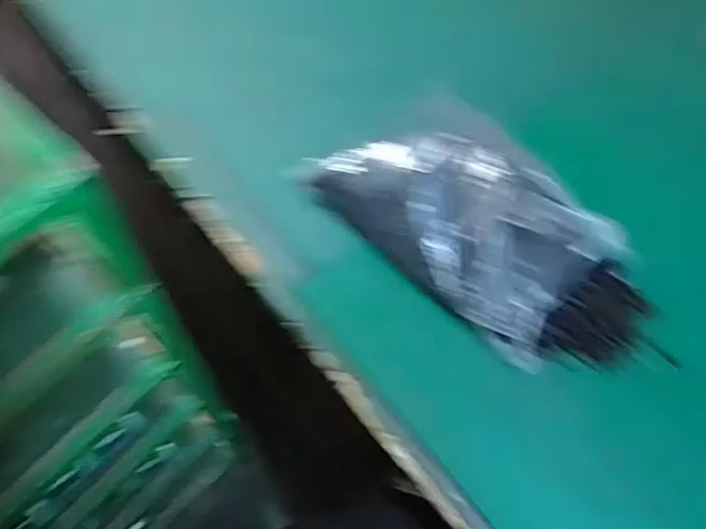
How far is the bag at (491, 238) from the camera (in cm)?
59.5
